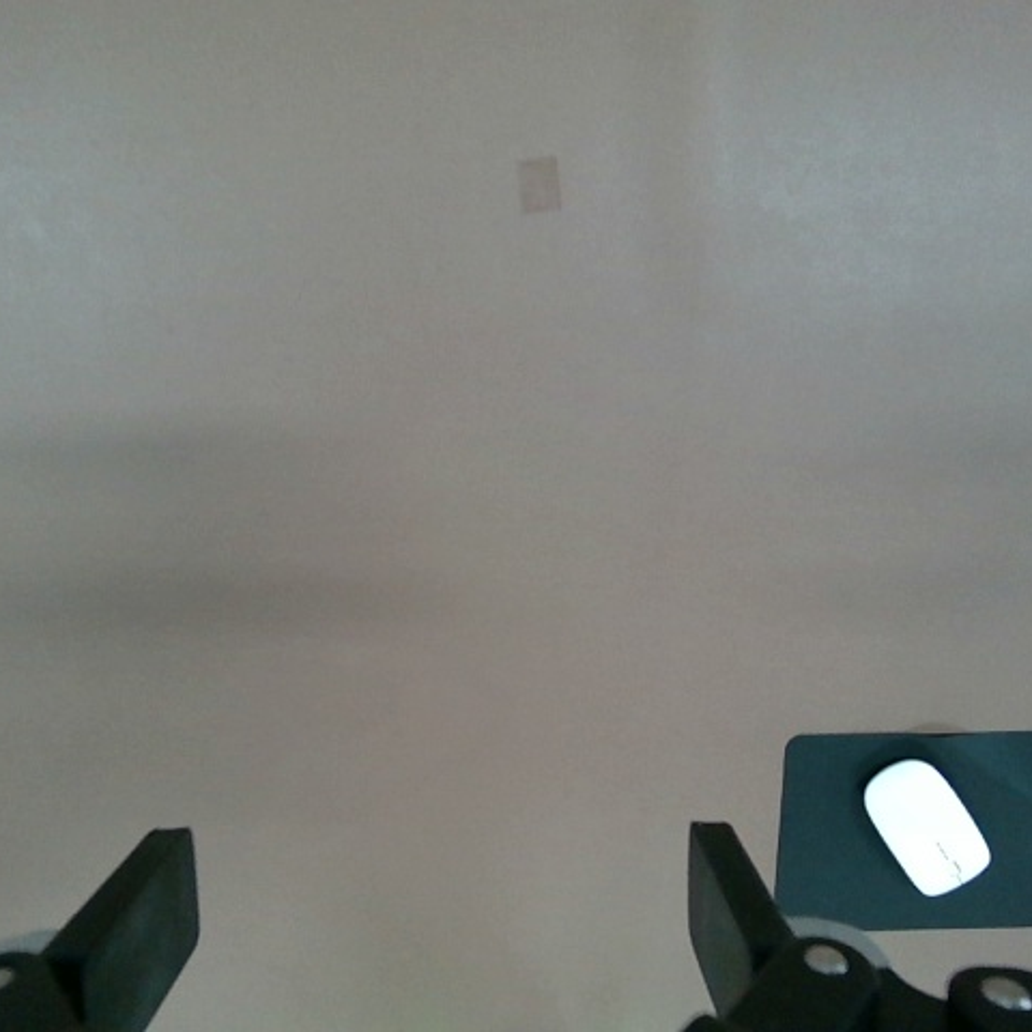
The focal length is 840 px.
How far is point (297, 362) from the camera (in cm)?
50.6
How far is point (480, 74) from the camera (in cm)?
46.6
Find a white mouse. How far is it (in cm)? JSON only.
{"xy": [927, 828], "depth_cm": 56.4}
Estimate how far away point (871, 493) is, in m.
0.528
